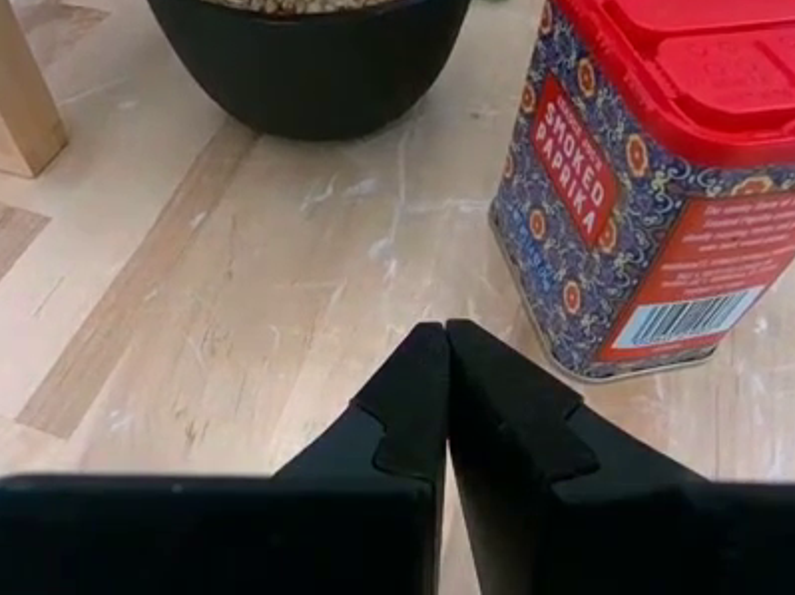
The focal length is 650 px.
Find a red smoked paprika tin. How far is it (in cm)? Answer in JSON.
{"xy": [714, 104], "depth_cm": 9.9}
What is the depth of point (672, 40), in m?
0.11
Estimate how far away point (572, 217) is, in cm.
14.1
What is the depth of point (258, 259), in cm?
17.9
